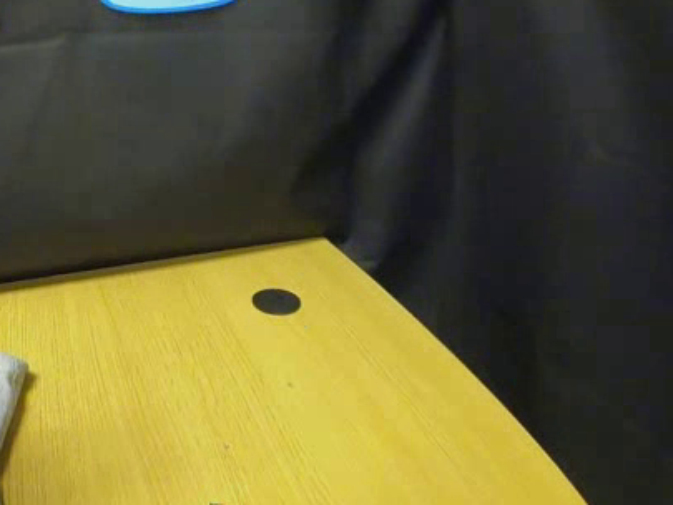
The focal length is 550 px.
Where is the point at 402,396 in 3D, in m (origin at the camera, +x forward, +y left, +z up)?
(0.489, -0.071, -0.145)

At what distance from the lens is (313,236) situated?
2.496ft

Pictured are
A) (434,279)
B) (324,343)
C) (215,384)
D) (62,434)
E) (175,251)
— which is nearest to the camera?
(62,434)

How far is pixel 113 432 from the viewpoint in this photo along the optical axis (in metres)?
0.38

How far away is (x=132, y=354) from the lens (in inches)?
18.56

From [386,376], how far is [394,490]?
0.14 meters

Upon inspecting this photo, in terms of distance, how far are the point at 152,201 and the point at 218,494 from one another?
1.294 feet

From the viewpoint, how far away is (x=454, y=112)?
2.862 feet

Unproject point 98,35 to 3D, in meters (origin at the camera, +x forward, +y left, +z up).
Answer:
(0.500, 0.229, 0.276)

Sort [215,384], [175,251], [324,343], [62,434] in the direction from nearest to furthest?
1. [62,434]
2. [215,384]
3. [324,343]
4. [175,251]

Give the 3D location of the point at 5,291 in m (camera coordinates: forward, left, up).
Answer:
(0.530, 0.380, -0.049)

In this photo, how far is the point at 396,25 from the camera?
72.0cm

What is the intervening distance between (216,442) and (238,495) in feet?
0.19

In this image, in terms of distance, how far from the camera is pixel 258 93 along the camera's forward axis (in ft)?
2.05

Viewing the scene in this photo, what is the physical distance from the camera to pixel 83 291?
1.822ft

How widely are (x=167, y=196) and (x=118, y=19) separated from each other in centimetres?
24.4

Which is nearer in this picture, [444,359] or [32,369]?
[32,369]

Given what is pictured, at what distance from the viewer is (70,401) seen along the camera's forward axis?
39.7 centimetres

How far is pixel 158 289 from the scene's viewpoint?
0.58 meters

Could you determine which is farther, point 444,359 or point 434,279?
point 434,279

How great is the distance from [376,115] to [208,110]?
267 millimetres

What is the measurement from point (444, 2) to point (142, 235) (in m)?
0.63

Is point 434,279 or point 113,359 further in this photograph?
point 434,279
